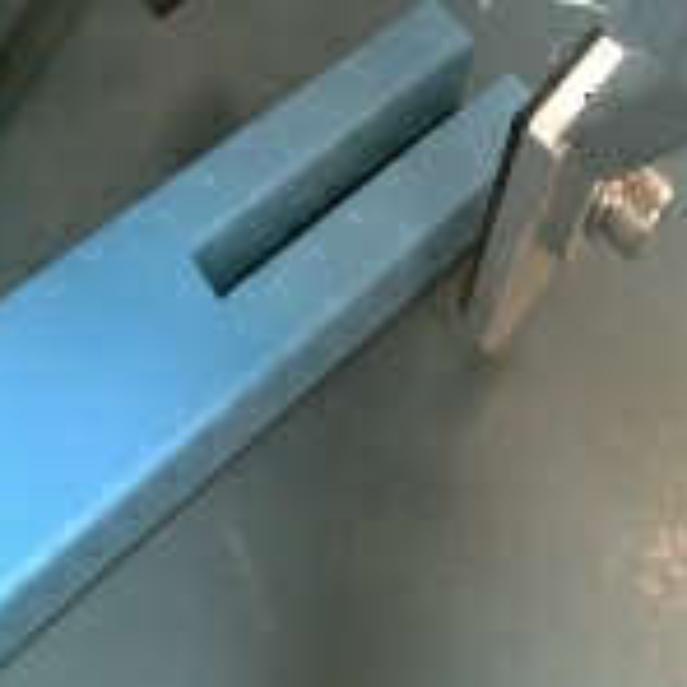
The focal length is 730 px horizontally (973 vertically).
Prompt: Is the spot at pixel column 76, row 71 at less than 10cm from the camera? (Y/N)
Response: N

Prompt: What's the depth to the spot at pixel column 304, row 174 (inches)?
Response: 5.7in

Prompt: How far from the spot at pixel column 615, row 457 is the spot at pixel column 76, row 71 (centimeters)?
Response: 13.7cm

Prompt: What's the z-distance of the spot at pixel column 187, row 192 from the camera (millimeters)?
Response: 138mm

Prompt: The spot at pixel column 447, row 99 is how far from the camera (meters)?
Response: 0.166m

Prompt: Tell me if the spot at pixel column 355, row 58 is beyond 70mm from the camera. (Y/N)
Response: Y

